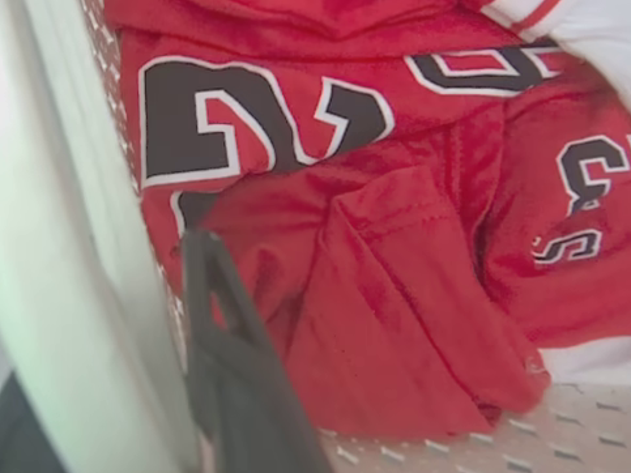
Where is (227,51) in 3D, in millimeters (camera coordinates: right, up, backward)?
(-29, 64, -218)

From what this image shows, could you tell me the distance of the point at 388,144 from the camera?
0.766 feet

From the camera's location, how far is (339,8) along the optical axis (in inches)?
8.57

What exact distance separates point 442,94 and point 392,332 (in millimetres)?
81

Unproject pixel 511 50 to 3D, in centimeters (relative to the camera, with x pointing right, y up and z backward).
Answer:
(6.5, 6.3, -23.5)

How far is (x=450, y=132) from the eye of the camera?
232 millimetres

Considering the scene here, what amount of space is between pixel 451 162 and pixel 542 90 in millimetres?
40

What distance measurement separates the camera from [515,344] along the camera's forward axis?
22.0 centimetres

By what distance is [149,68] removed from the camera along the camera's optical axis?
0.21 metres

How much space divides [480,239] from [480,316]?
0.097ft

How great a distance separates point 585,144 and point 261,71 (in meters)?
0.10

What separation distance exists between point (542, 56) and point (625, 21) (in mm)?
25

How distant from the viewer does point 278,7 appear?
0.21 m

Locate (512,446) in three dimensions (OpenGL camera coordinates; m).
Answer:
(0.054, -0.059, -0.201)

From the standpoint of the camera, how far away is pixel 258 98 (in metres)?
0.21

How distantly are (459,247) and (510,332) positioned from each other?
30 millimetres

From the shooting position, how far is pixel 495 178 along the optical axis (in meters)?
0.23

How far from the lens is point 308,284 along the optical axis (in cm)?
22.3
